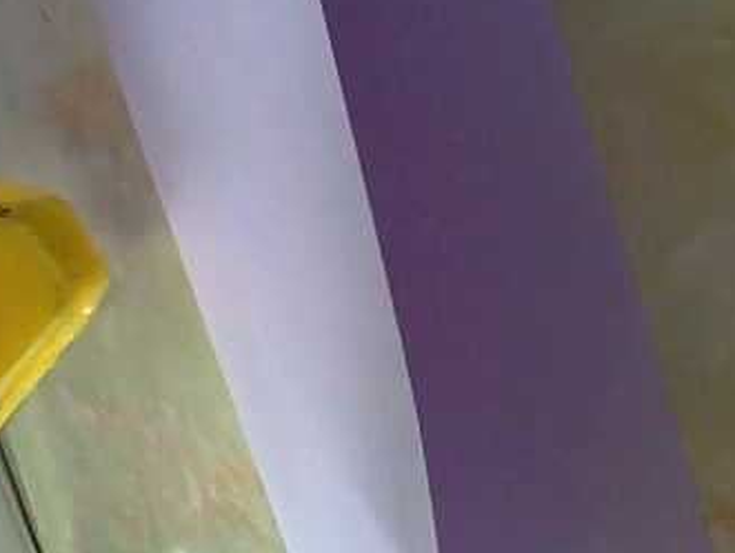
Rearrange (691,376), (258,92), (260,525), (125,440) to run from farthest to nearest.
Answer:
(125,440)
(260,525)
(258,92)
(691,376)

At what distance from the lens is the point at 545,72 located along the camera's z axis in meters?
0.087

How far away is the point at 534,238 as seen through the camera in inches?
3.71

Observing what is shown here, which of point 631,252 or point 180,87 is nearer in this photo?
point 631,252

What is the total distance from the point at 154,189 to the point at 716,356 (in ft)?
0.421

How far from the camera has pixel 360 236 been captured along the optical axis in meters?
0.117

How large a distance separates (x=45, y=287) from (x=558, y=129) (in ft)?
0.231

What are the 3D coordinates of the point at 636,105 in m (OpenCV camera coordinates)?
(0.025, -0.016, 0.082)

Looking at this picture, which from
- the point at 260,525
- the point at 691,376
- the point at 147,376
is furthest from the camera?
the point at 147,376

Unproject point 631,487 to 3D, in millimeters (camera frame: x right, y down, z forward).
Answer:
(29, 23, 95)

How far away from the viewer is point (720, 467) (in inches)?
3.45

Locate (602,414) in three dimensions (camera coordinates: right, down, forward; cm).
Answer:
(2.6, 1.5, 9.5)

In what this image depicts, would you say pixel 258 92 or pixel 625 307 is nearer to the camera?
pixel 625 307

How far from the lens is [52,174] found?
236mm

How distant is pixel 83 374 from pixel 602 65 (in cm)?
23.6

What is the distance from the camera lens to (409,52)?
3.89 inches

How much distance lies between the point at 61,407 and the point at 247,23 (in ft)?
0.803

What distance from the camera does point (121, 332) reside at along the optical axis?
0.764 feet

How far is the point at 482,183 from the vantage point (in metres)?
0.097

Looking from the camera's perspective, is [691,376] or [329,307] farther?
[329,307]

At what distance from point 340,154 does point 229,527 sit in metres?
0.131

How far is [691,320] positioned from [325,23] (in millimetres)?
56

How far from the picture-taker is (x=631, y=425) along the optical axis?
0.305 feet
